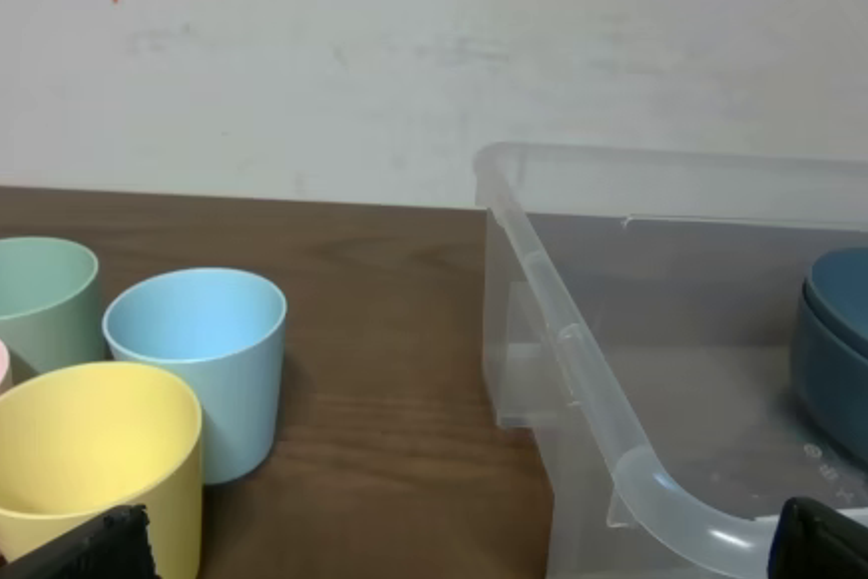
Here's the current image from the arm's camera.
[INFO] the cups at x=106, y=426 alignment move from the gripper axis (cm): 13.7 to the left, then 8.5 down
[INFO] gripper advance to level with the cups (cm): 14.0
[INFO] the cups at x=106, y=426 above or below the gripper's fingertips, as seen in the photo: above
